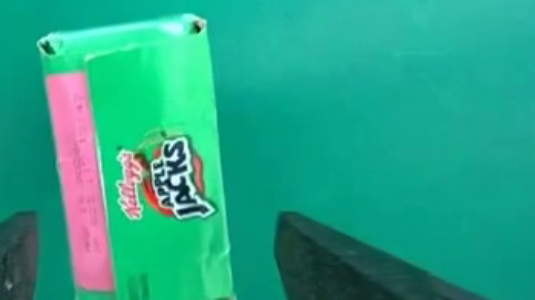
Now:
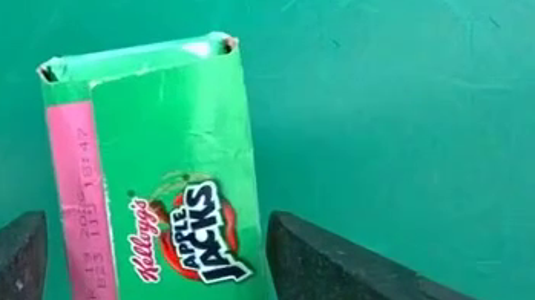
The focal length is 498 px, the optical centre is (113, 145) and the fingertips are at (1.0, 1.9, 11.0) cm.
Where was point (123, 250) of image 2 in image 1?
[112, 193]
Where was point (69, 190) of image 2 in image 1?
[66, 146]
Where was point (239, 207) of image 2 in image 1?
[205, 157]
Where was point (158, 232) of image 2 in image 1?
[141, 179]
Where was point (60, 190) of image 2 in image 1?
[57, 146]
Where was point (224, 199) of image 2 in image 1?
[193, 151]
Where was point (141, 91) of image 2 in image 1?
[127, 63]
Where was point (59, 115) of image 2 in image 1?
[57, 83]
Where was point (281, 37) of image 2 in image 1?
[237, 6]
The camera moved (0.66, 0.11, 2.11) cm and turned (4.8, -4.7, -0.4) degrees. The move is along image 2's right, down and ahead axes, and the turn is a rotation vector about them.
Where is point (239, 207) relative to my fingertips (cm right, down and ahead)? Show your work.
Match in image 1: (205, 157)
Lens distortion: small
Without the rotation = (205, 157) rotated by (-4.8, 4.7, 0.4) degrees = (248, 200)
Disparity in x = 248 - 239 = 9 px, too small to triangulate
Depth by eye ≈ 10.2 cm
Right of the camera = (x - centre x) × depth / focal length = (239 - 113) × 10.2 / 498 = 2.6 cm
Down from the camera = (y - centre y) × depth / focal length = (207 - 145) × 10.2 / 498 = 1.3 cm
Offset = (right, down, depth) - fingertips = (2.6, 1.3, 10.2) - (1.0, 1.9, 11.0) = (1.6, -0.6, -0.8) cm
Is that point where the fingertips would close? yes
